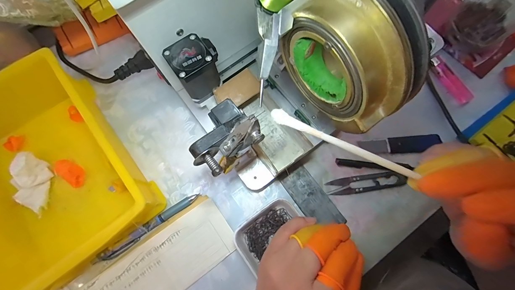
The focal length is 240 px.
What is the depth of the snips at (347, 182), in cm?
30.3
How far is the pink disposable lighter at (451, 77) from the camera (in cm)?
33.9
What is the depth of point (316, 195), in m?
0.301
